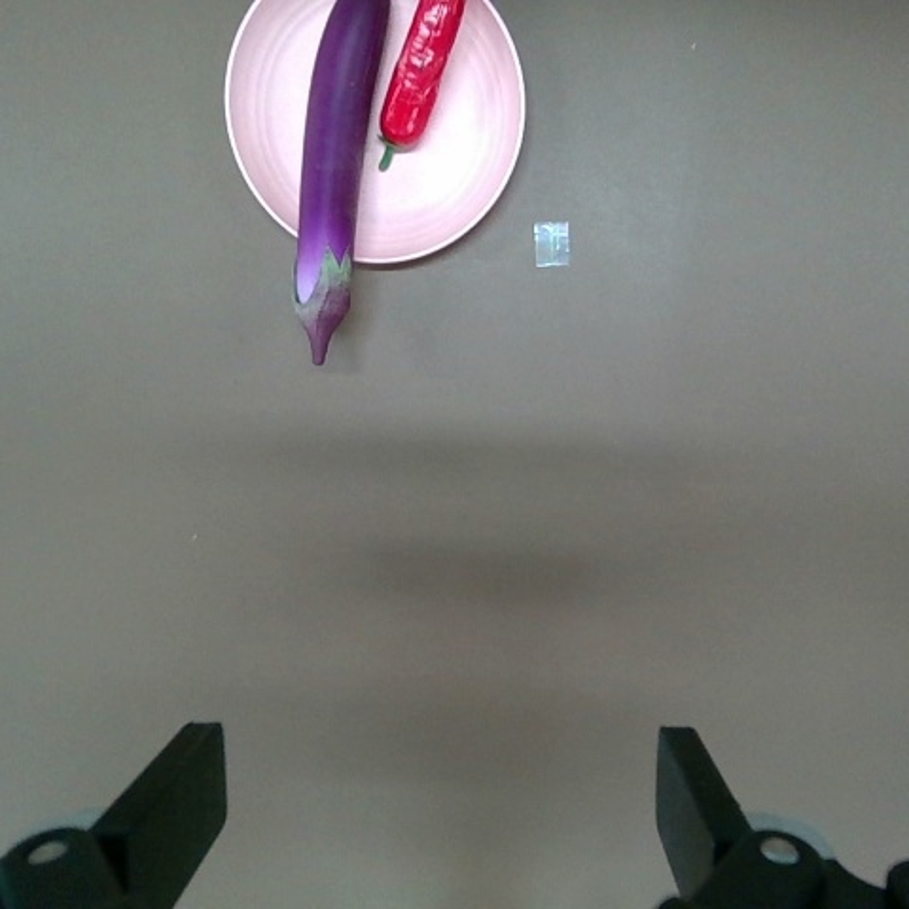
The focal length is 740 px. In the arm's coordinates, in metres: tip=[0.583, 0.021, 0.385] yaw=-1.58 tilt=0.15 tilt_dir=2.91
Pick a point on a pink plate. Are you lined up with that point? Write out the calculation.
Pink plate: at (485, 114)
Spot straight below the gripper: (493, 425)
Error right in the picture ≈ -0.001 m
Error up in the picture ≈ 0.214 m
Picture right, in the arm's axes = (cos(yaw), sin(yaw)) = (cos(-1.58), sin(-1.58)) = (-0.009, -1.000)
Picture up, in the arm's axes = (-sin(yaw), cos(yaw)) = (1.000, -0.009)
Move = error right × picture right + error up × picture up = -0.001 × (-0.009, -1.000) + 0.214 × (1.000, -0.009) = (0.214, -0.001) m
Target = tip + move = (0.583, 0.021) + (0.214, -0.001) = (0.797, 0.020) m
Length of the move = √(0.214² + (-0.001)²) = 0.214 m
Lined up (within 0.02 m)? 0.214 ≥ 0.02, so no
